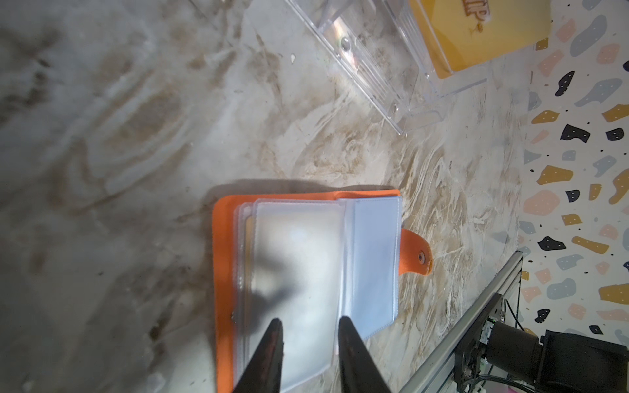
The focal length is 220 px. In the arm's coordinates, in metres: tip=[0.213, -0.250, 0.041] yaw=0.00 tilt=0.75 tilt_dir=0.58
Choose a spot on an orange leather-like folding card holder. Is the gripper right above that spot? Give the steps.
Orange leather-like folding card holder: pixel (223, 259)
Going straight down, the gripper lands at: (284, 314)
Offset right in the image ≈ -0.026 m
Offset up in the image ≈ 0.030 m
Image right, in the arm's axes = (cos(yaw), sin(yaw)) = (cos(0.00), sin(0.00)) = (1.000, 0.000)
Image up, in the arm's axes = (-sin(yaw), cos(yaw)) = (0.000, 1.000)
Move = offset right · image right + offset up · image up = -0.026 · (1.000, 0.000) + 0.030 · (0.000, 1.000) = (-0.026, 0.030) m
Goal = tip + move = (0.213, -0.250) + (-0.026, 0.030) = (0.187, -0.220) m
Distance to move = √((-0.026)² + 0.030²) = 0.040 m
Lined up (within 0.02 m)? 0.040 ≥ 0.02, so no
